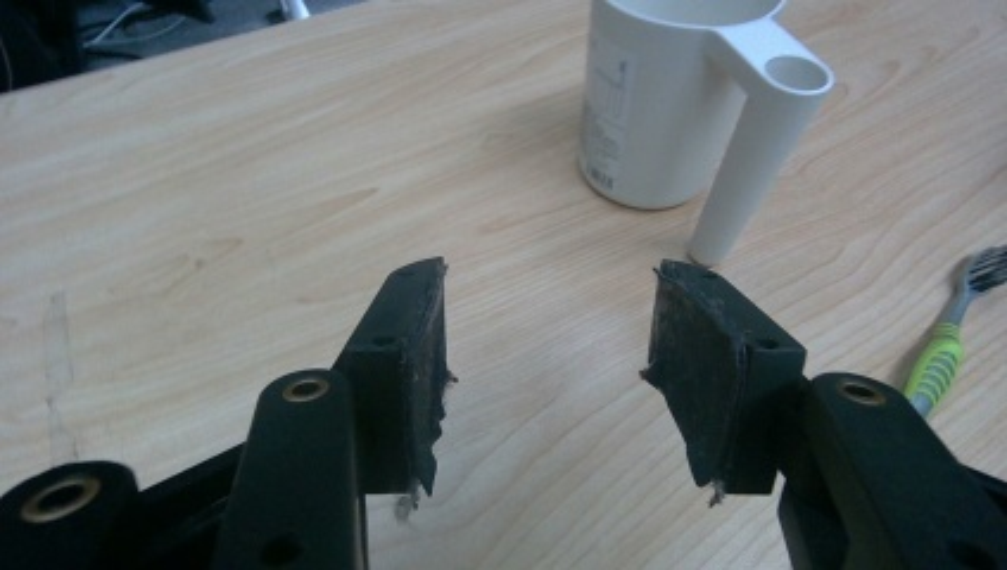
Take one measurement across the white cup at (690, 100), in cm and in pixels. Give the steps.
Real size ~ 9.3 cm
Edges: (589, 38), (785, 158)
Apparent size = sqrt((785 - 589)**2 + (158 - 38)**2) = 230 px
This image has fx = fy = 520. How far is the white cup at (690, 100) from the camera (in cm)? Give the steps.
Distance from the camera = focal length * real size / apparent size = 520 * 9.3 / 230 = 21.0 cm
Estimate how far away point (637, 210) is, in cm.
26.2
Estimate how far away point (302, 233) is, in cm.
25.4
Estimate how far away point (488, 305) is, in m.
0.230
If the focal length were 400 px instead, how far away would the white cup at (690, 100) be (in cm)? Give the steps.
Distance from the camera = focal length * real size / apparent size = 400 * 9.3 / 230 = 16.2 cm
